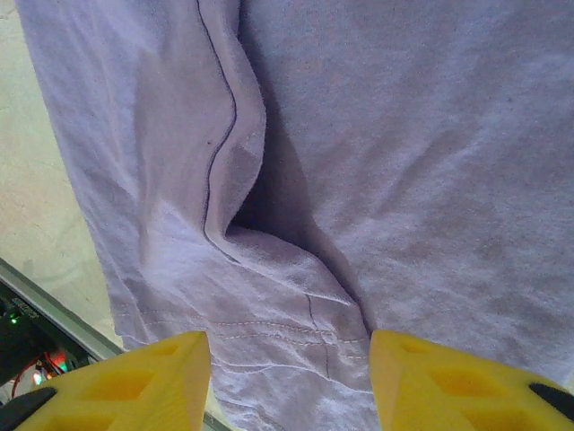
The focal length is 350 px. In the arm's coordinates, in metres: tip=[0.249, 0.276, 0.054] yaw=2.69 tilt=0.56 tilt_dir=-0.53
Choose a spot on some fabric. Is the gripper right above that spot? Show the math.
Fabric: at (303, 175)
Going straight down, the gripper lands at: (344, 281)
Gap right in the image ~ -0.018 m
Gap up in the image ~ 0.035 m
Image right, in the arm's axes = (cos(yaw), sin(yaw)) = (cos(2.69), sin(2.69)) = (-0.900, 0.436)
Image up, in the arm's axes = (-sin(yaw), cos(yaw)) = (-0.436, -0.900)
Move = gap right * image right + gap up * image up = -0.018 * (-0.900, 0.436) + 0.035 * (-0.436, -0.900) = (0.001, -0.039) m
Goal = tip + move = (0.249, 0.276) + (0.001, -0.039) = (0.250, 0.237) m
Length of the move = sqrt(0.001**2 + (-0.039)**2) = 0.039 m
Lined up (within 0.02 m)? 0.039 >= 0.02, so no
